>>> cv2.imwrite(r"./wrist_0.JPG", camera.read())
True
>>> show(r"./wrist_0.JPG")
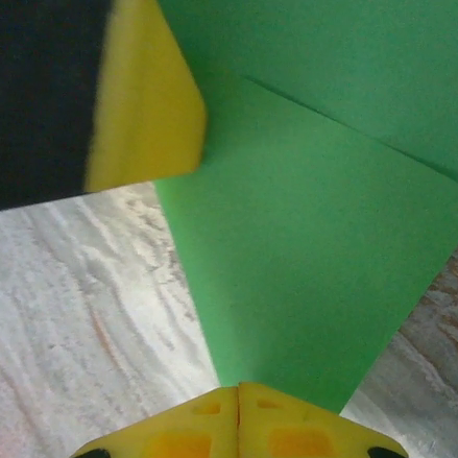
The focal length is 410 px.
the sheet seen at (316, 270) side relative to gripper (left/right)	right
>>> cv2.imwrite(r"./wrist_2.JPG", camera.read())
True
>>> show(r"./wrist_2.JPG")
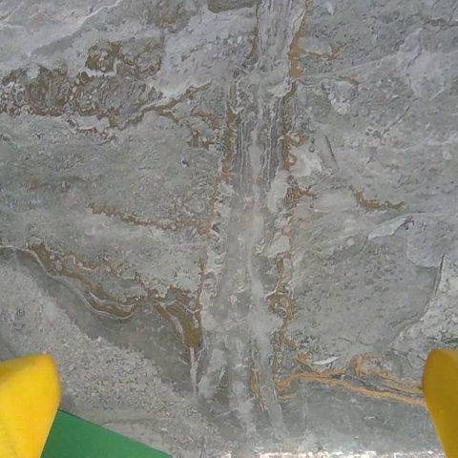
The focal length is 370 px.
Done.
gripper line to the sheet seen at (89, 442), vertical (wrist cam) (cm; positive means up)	-12.5
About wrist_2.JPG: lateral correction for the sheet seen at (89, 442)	left
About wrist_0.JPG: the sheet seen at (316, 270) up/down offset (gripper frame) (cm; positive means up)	2.9
